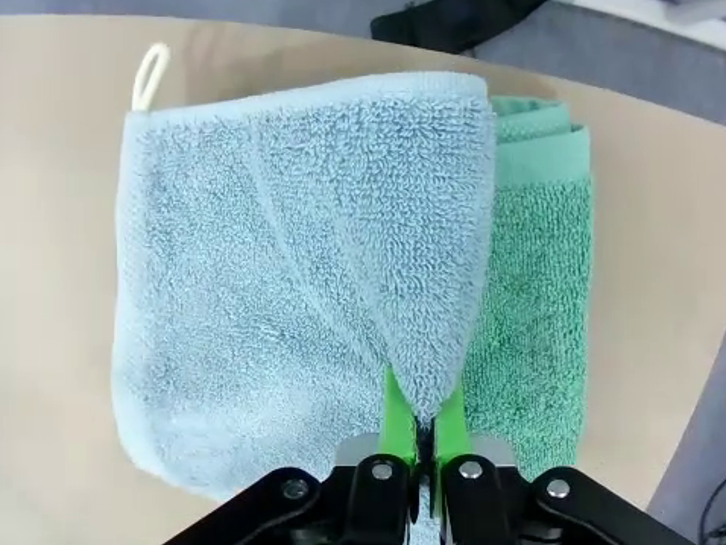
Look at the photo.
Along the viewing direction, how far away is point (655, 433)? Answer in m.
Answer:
0.255m
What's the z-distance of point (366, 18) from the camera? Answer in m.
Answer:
1.010m
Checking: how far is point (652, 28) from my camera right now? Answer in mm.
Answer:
920mm
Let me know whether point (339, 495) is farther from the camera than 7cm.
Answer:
Yes
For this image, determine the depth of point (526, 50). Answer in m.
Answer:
0.991m
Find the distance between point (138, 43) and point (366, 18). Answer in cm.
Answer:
86.5cm
